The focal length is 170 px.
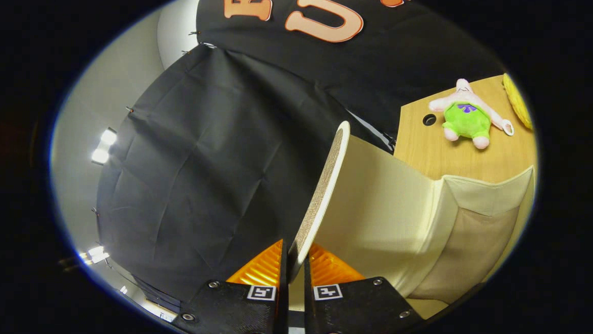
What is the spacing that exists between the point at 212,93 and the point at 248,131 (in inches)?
14.77

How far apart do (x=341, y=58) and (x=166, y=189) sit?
1.16 meters

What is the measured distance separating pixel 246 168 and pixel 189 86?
2.364 feet

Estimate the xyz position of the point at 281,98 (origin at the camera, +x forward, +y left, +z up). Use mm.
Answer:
(908, 85, 466)

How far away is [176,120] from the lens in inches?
28.17

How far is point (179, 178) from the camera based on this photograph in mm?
669

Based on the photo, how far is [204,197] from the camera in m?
0.69

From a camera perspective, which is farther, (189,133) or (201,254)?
(189,133)

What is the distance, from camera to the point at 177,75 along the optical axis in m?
0.74

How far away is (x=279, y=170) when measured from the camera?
834 millimetres

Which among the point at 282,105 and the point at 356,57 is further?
the point at 282,105

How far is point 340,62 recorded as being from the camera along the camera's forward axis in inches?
27.71

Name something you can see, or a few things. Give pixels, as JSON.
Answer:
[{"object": "box", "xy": [475, 221]}]

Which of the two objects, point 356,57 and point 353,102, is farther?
point 353,102

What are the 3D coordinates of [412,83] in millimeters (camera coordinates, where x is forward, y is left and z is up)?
(576, -573, 481)

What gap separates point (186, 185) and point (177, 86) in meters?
0.73

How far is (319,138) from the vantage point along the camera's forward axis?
3.108 ft

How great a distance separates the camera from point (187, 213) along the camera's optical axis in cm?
64.5
